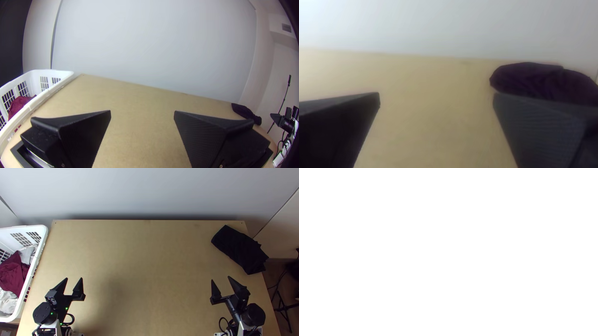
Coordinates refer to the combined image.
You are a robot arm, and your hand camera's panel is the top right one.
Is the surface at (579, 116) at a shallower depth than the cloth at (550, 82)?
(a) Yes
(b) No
(a) Yes
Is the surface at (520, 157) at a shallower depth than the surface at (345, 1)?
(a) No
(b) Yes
(b) Yes
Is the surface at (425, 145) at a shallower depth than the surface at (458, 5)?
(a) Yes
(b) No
(a) Yes
